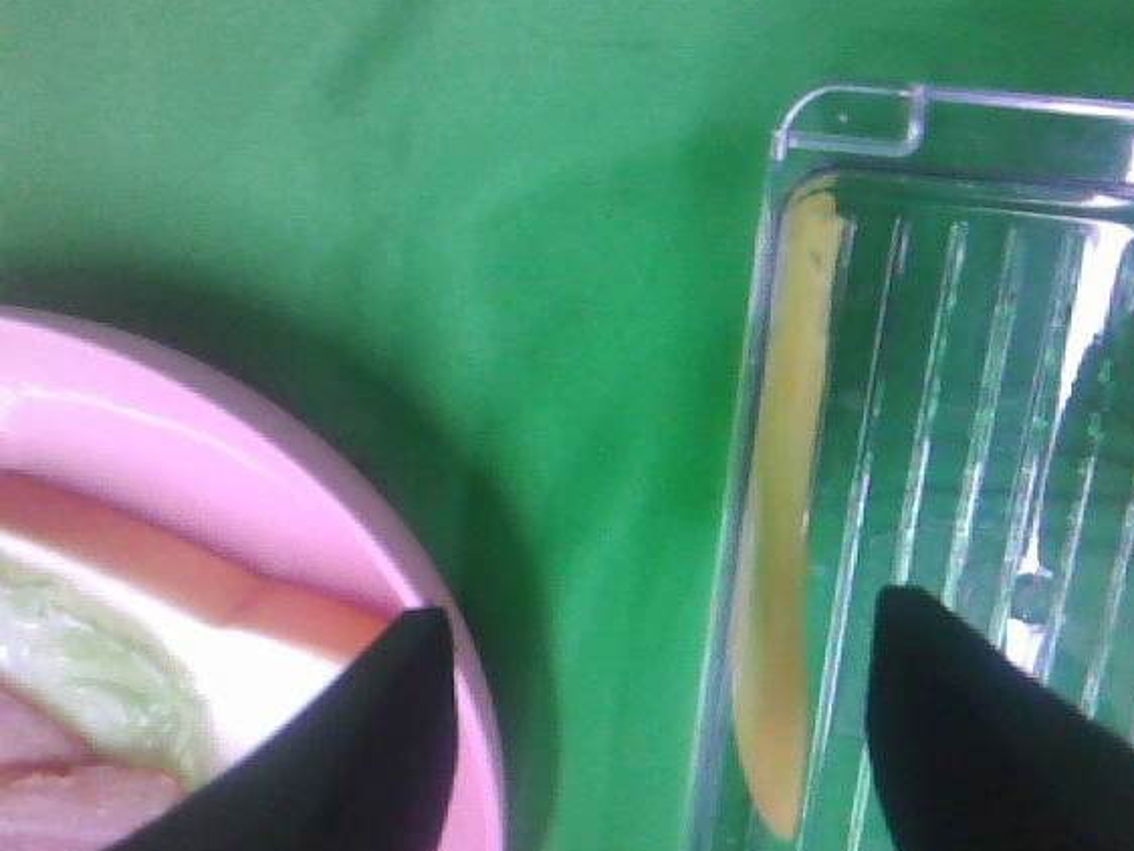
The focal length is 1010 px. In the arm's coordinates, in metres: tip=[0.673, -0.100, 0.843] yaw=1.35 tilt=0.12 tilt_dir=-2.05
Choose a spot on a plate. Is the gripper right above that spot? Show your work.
Plate: at (109, 414)
Spot straight below the gripper: (689, 405)
Error right in the image ≈ -0.123 m
Error up in the image ≈ -0.004 m
Image right, in the arm's axes = (cos(yaw), sin(yaw)) = (cos(1.35), sin(1.35)) = (0.219, 0.976)
Image up, in the arm's axes = (-sin(yaw), cos(yaw)) = (-0.976, 0.219)
Move = error right · image right + error up · image up = -0.123 · (0.219, 0.976) + (-0.004) · (-0.976, 0.219) = (-0.023, -0.121) m
Goal = tip + move = (0.673, -0.100) + (-0.023, -0.121) = (0.650, -0.221) m
Length of the move = √((-0.023)² + (-0.121)²) = 0.123 m
Lined up (within 0.02 m)? 0.123 ≥ 0.02, so no
